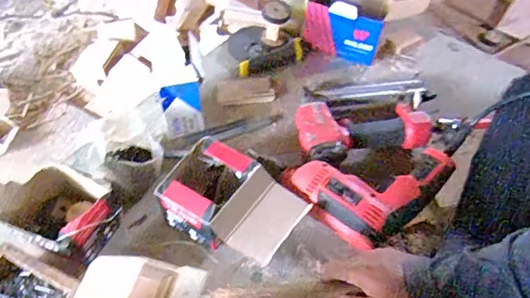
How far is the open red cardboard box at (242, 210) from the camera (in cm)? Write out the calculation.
Edges: (176, 164), (281, 246)
Physical size ≈ 18.1 cm
Apparent size = sqrt((281 - 176)^2 + (246 - 164)^2) = 133 px
Focal length ≈ 450 px
Distance from the camera = focal length * physical size / apparent size = 450 * 18.1 / 133 = 61.2 cm
